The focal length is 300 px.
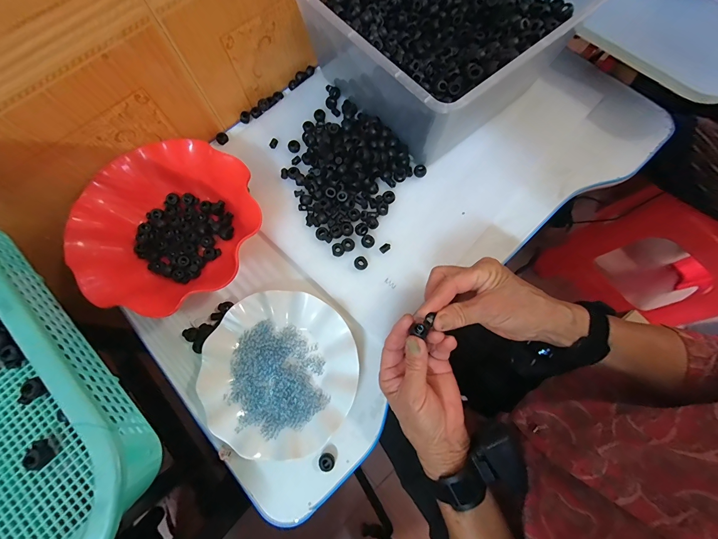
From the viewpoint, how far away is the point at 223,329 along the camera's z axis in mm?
373

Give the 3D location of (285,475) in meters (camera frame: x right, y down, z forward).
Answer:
(-0.084, 0.235, 0.346)

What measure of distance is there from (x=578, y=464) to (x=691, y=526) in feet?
0.277

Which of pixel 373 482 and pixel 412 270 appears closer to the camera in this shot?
pixel 412 270

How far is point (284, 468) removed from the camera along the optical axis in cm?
34.9

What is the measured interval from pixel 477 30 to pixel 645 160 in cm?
31.1

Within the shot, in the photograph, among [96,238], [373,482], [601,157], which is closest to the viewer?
[96,238]

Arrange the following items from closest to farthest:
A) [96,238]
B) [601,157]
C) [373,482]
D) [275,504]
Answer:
[275,504], [96,238], [601,157], [373,482]

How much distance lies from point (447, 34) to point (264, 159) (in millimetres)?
326

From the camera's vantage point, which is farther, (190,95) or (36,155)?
(190,95)

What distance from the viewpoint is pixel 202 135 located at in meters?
0.461

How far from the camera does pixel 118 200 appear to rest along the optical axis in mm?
402

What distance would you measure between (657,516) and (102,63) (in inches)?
25.17

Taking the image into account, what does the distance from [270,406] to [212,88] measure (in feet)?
1.417

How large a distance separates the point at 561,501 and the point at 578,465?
1.90 inches

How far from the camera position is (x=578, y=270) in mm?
928

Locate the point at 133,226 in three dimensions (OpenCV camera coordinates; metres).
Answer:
(-0.309, -0.060, 0.417)

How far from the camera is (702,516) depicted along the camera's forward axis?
0.196m

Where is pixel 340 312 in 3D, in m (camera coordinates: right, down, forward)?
(-0.024, 0.056, 0.395)

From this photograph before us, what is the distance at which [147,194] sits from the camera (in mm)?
419

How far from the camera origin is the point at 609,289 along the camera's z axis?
2.909 ft

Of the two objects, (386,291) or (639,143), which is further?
(639,143)

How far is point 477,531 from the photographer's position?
0.291 meters
